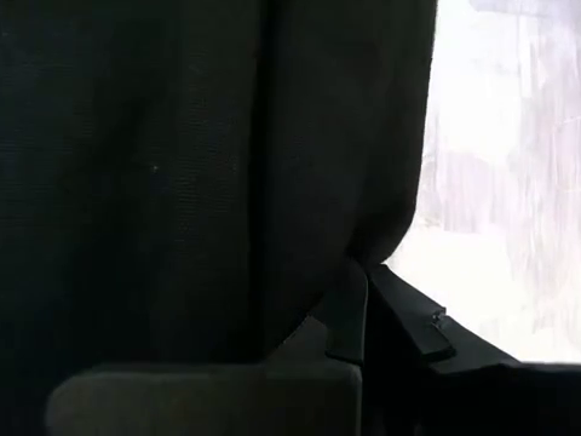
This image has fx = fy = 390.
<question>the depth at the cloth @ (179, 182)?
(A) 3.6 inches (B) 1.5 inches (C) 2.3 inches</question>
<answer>(A)</answer>
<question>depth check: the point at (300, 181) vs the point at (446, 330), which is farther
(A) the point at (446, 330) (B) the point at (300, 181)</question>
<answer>(B)</answer>
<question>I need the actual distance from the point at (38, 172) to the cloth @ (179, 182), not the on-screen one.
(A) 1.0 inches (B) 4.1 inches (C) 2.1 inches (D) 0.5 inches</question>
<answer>(A)</answer>
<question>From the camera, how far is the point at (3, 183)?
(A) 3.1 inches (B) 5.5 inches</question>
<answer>(A)</answer>
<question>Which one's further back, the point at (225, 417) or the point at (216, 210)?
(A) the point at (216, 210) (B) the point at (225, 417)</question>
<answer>(A)</answer>
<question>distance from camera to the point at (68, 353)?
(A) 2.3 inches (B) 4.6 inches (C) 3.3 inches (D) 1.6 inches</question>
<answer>(C)</answer>
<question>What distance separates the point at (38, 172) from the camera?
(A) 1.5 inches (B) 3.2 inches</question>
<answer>(B)</answer>
